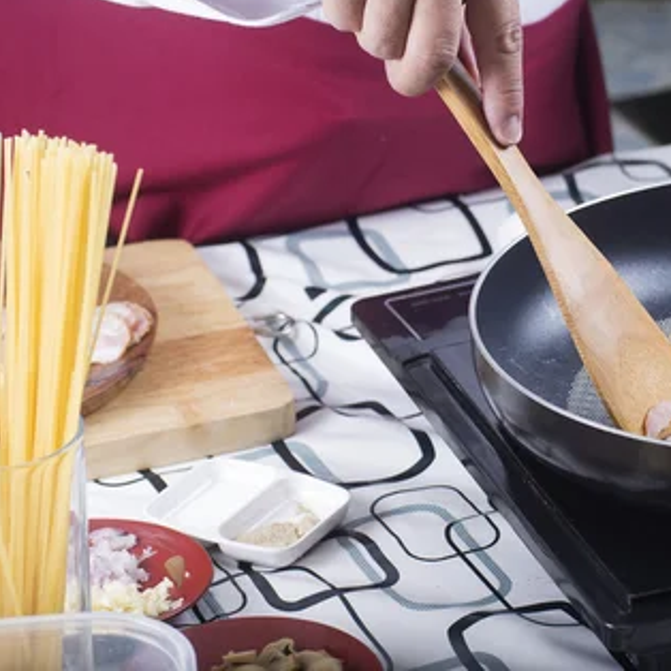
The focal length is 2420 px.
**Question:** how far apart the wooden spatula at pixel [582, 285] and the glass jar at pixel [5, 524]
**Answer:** about 12.4 in

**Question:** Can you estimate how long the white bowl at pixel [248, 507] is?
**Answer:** about 3.7 in

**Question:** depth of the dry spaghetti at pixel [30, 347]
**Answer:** about 38.4 in

